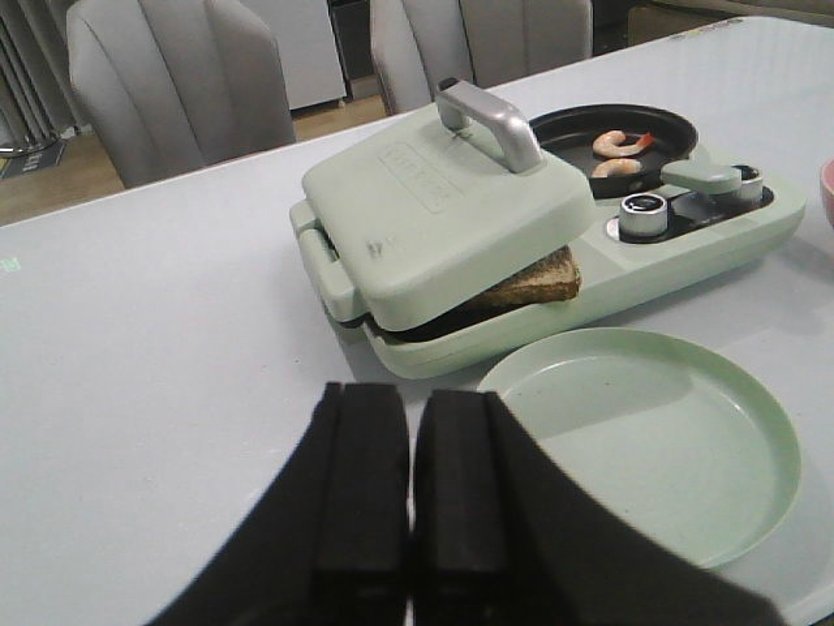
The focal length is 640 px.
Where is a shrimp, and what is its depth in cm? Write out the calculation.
Location: (606, 144)
Opposite edges: (593, 144), (650, 144)
Apparent span = 650 - 593 = 57 px
Actual span ≈ 5.1 cm
Depth = focal length · actual span / apparent span = 640 · 5.1 / 57 = 57.3 cm
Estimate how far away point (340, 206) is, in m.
0.499
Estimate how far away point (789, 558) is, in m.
0.317
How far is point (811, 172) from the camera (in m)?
0.619
